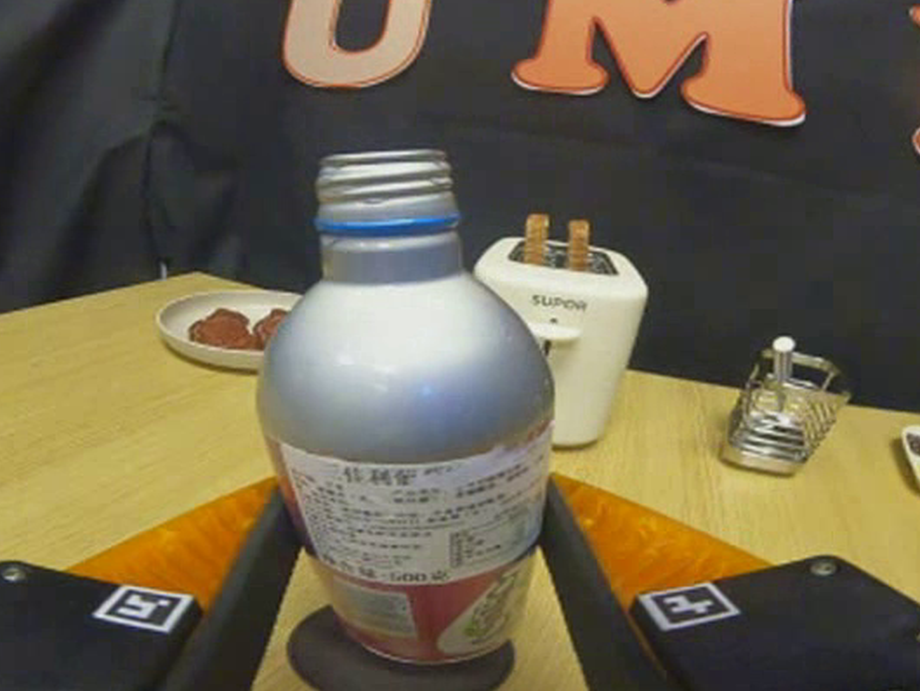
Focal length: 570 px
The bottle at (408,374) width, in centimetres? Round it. 6
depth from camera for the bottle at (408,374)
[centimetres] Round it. 10
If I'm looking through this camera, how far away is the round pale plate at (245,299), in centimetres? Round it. 69
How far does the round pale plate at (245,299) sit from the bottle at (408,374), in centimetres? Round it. 63
